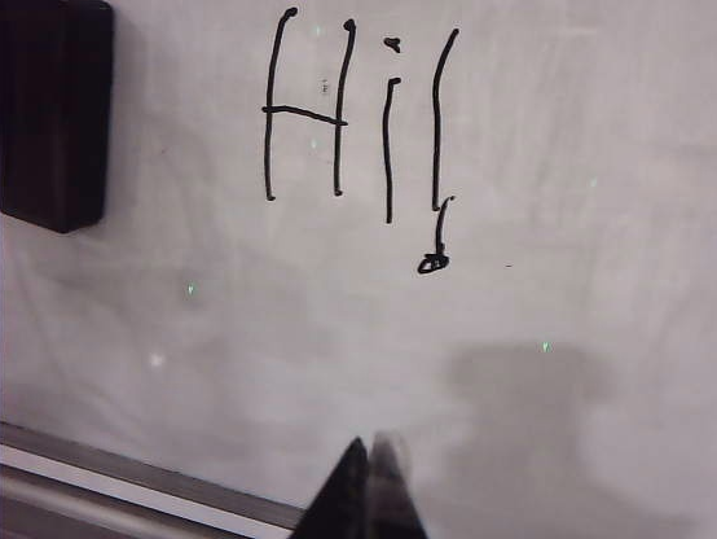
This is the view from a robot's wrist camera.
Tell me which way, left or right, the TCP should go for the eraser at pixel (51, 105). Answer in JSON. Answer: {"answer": "left"}
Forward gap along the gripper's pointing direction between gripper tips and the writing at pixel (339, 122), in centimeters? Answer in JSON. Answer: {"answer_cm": 21.5}
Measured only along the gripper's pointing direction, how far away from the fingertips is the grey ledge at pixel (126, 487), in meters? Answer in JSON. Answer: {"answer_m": 0.183}
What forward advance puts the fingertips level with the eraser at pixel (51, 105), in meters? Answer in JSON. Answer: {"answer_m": 0.219}
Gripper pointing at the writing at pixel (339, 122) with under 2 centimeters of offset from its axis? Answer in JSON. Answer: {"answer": false}
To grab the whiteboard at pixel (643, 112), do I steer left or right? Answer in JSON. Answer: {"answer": "right"}
